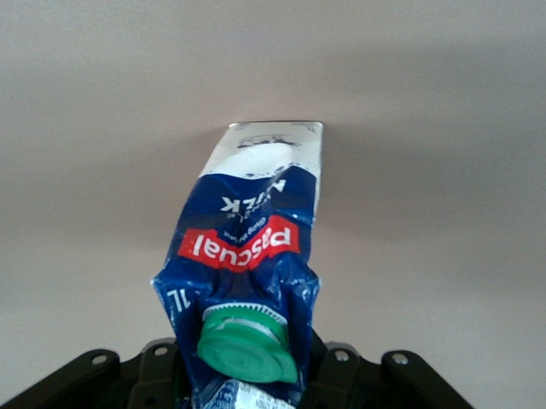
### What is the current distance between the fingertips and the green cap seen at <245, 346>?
0.066m

